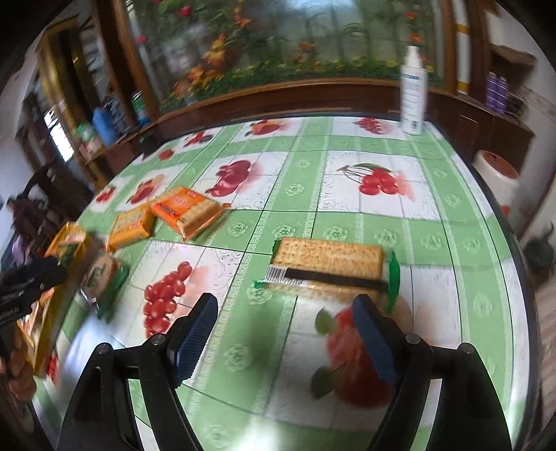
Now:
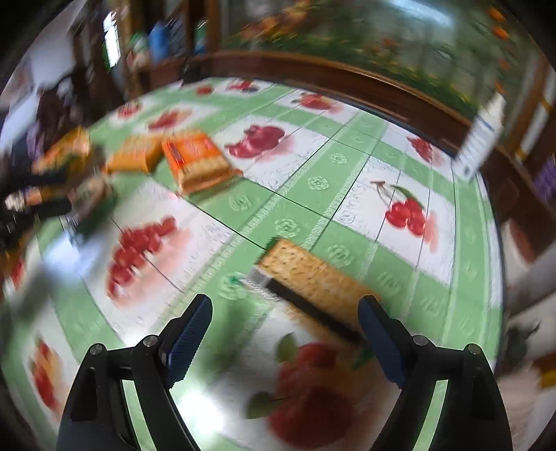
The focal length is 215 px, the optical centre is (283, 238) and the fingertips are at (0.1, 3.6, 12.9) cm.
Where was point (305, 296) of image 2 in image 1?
[320, 270]
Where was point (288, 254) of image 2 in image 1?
[293, 247]
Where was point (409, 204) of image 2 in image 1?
[376, 173]
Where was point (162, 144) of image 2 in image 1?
[151, 208]
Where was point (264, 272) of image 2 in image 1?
[279, 266]
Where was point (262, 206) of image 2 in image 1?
[256, 224]
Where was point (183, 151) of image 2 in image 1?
[173, 205]
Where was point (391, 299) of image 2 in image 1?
[393, 249]
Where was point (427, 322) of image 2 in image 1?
[433, 254]
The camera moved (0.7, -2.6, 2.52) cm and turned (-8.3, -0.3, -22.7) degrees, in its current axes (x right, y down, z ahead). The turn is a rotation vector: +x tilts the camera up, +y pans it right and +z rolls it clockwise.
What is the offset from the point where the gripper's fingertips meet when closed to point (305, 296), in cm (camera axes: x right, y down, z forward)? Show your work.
In image 1: (320, 270)
Lens distortion: small
With the camera's turn undone = (320, 270) rotated by (8.3, 0.3, 22.7) degrees = (312, 251)
Parallax in y = 251 - 296 = -45 px
Pixels from centre = 251 - 238 = 13 px
Depth = (focal length * move down - pixels from centre * move ahead) / parallax = (215 * (-2.6) - 13 * 2.52) / (-45) = (-559 - 32.76) / (-45) = -591.76 / (-45) = 13.2 cm
Right of the camera = (x - centre x) * depth / focal length = (305 - 283) * 13.2 / 215 = 1.4 cm
Down from the camera = (y - centre y) * depth / focal length = (296 - 238) * 13.2 / 215 = 3.6 cm
Offset = (right, down, depth) - fingertips = (1.4, 3.6, 13.2) - (0.1, 3.6, 12.9) = (1.3, 0.0, 0.3) cm
Is that point where the fingertips would close? yes
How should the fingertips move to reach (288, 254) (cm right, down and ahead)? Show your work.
In image 1: (293, 247)
Lens distortion: small
With the camera's turn undone = (293, 247) rotated by (8.3, 0.3, 22.7) degrees = (296, 220)
Parallax in y = 220 - 254 = -34 px
Pixels from centre = 220 - 238 = -18 px
Depth = (focal length * move down - pixels from centre * move ahead) / parallax = (215 * (-2.6) - (-18) * 2.52) / (-34) = (-559 - (-45.36)) / (-34) = -513.64 / (-34) = 15.1 cm
Right of the camera = (x - centre x) * depth / focal length = (288 - 283) * 15.1 / 215 = 0.4 cm
Down from the camera = (y - centre y) * depth / focal length = (254 - 238) * 15.1 / 215 = 1.1 cm
Offset = (right, down, depth) - fingertips = (0.4, 1.1, 15.1) - (0.1, 3.6, 12.9) = (0.3, -2.5, 2.2) cm
Is that point where the fingertips would close? no
